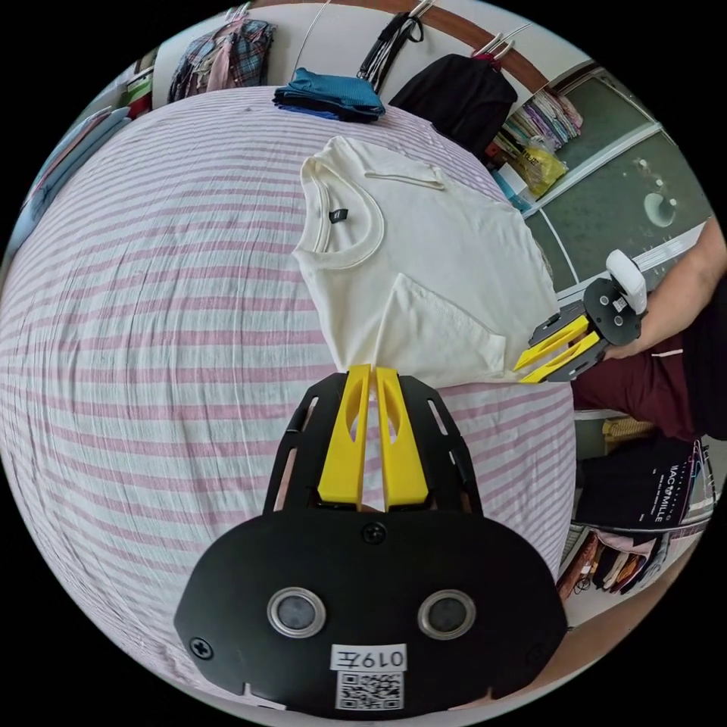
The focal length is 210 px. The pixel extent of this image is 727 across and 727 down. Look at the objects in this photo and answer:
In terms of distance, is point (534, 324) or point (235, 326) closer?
point (235, 326)

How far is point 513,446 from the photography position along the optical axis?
30.7 centimetres

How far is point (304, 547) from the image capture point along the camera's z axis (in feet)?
0.138

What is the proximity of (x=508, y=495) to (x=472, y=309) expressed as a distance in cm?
33.0

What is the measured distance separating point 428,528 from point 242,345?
211 mm

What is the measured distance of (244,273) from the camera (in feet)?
0.650

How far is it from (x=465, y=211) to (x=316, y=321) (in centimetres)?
44.4

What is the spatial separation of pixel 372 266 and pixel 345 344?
0.113m

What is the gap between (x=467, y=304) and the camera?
11.91 inches

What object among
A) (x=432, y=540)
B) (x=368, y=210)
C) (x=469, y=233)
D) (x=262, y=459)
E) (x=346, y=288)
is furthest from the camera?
(x=469, y=233)

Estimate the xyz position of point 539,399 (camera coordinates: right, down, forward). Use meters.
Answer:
(0.362, 0.065, 0.357)

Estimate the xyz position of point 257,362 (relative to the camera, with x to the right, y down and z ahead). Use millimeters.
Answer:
(-107, -6, 196)

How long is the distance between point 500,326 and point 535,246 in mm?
442

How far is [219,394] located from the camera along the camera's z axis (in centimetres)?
17.8

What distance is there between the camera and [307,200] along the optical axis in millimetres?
236

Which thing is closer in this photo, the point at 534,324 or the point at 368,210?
the point at 368,210

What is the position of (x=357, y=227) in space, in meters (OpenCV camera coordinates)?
(-0.012, -0.195, 0.258)

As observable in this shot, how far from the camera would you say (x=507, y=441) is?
30.4 cm

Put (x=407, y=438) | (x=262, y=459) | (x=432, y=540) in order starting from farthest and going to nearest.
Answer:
(x=262, y=459) → (x=407, y=438) → (x=432, y=540)

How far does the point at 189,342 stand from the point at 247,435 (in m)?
0.110

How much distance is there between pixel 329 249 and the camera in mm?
234

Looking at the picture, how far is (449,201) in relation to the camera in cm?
36.5

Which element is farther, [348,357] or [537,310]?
[537,310]
